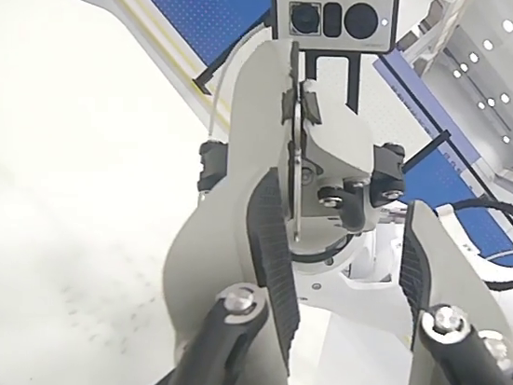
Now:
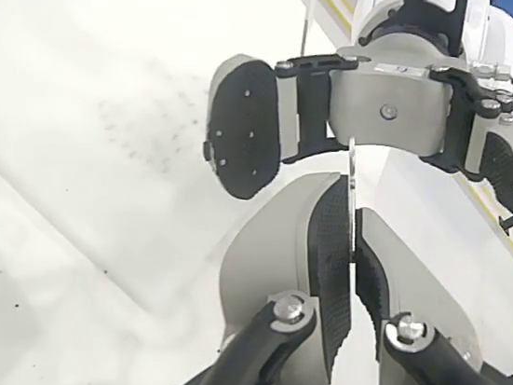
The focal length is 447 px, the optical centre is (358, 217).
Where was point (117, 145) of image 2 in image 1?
[79, 328]
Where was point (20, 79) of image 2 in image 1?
out of view
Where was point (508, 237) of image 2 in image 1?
out of view
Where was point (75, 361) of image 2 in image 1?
out of view
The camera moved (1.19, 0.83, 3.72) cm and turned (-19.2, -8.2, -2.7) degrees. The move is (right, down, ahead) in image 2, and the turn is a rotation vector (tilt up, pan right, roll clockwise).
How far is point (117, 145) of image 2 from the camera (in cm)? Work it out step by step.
Match in image 1: (79, 328)
Lens distortion: too large to triangulate
Depth ≈ 27.9 cm
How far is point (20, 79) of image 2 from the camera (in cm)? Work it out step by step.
Match in image 1: out of view, so can't triangulate
Depth ≈ 24.5 cm
